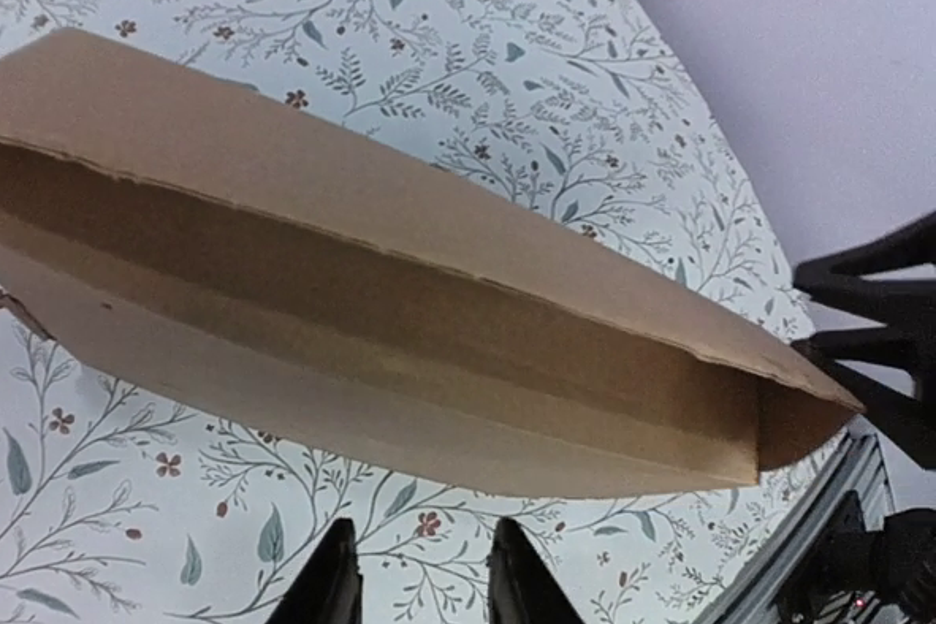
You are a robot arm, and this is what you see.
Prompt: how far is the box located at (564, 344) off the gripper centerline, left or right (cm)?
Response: Around 3.7 cm right.

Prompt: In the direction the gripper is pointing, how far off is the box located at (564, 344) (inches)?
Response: It's 2.3 in.

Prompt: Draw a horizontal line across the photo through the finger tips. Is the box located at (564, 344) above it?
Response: Yes.

